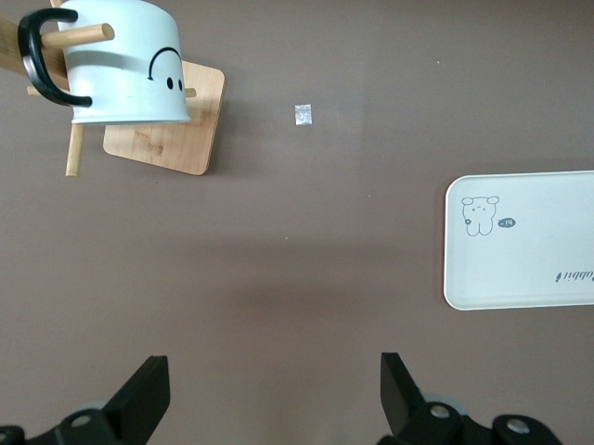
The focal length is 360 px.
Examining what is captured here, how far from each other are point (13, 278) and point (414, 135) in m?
0.685

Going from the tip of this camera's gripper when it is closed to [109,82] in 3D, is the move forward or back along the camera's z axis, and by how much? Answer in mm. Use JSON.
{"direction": "forward", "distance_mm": 80}

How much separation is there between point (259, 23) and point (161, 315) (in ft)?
1.585

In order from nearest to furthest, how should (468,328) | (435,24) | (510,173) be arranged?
1. (435,24)
2. (510,173)
3. (468,328)

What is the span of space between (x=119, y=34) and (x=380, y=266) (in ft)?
1.536

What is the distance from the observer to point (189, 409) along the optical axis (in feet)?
2.041

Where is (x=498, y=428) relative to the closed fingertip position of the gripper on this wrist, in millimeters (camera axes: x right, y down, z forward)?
(64, -8, -68)

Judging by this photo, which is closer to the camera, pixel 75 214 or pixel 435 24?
pixel 435 24

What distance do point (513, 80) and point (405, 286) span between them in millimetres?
356

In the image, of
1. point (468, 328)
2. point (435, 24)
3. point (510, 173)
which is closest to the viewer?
point (435, 24)

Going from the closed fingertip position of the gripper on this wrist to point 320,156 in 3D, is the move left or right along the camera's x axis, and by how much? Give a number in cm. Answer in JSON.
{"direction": "right", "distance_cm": 4.2}

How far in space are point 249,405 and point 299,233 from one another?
1.039 ft

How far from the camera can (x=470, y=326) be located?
0.599 meters

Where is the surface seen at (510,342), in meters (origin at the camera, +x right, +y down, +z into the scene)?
(0.358, 0.197, 0.604)

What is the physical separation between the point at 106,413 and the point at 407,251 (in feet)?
1.719

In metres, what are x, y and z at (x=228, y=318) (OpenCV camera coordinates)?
(-0.118, 0.153, 0.596)

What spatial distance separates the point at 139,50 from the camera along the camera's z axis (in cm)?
24.6

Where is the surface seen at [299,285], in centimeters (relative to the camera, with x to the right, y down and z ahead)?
(-0.1, 9.6, 58.8)

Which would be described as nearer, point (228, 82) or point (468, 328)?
point (228, 82)

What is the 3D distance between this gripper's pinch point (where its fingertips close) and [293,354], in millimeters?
468

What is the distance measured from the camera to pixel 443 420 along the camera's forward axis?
10.0 cm

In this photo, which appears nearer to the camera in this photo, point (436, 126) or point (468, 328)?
point (436, 126)

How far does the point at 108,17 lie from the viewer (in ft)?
0.766

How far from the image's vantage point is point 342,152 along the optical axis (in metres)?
0.555

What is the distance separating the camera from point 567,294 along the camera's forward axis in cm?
59.0

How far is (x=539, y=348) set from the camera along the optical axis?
0.606 m

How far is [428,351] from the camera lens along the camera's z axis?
60.6 cm
